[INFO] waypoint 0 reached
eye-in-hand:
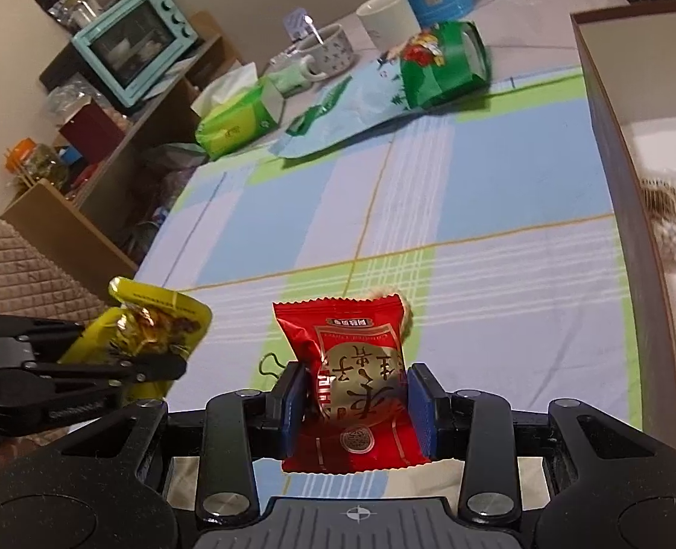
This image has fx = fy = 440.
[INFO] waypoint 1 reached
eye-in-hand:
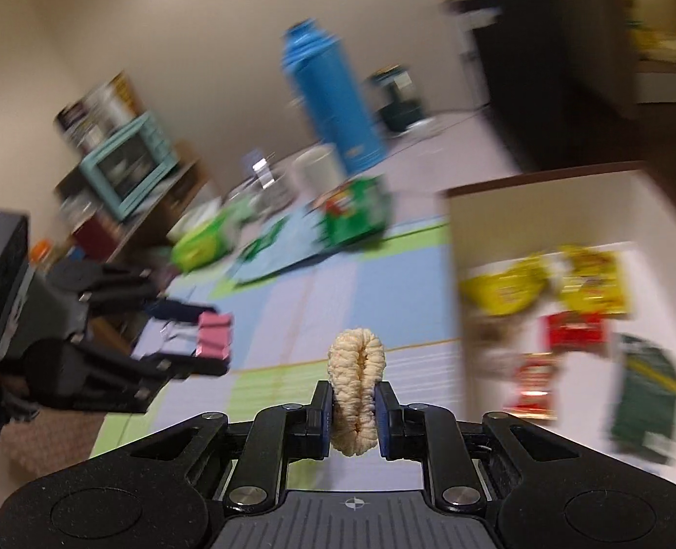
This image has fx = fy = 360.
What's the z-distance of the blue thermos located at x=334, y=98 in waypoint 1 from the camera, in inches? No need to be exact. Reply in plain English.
It's roughly 27 inches from the lens.
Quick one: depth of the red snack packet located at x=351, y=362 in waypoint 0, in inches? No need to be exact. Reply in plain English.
The depth is 5 inches.
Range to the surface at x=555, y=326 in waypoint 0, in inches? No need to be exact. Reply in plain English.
It's 11 inches away.
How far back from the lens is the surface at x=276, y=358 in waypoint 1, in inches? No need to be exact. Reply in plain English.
Maybe 18 inches.
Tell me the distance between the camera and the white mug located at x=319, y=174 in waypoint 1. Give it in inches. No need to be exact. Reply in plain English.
Approximately 28 inches.
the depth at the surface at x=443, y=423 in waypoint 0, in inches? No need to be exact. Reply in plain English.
I'd say 4 inches.
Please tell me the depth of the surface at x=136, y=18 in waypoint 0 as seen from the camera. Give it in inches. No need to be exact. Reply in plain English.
It's 47 inches away.
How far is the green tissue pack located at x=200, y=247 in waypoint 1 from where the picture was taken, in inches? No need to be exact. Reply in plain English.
29 inches from the camera.
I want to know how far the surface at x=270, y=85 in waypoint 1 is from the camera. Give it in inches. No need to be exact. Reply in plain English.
I'd estimate 50 inches.
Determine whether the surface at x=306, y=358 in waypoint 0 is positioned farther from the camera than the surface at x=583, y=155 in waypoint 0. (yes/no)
no
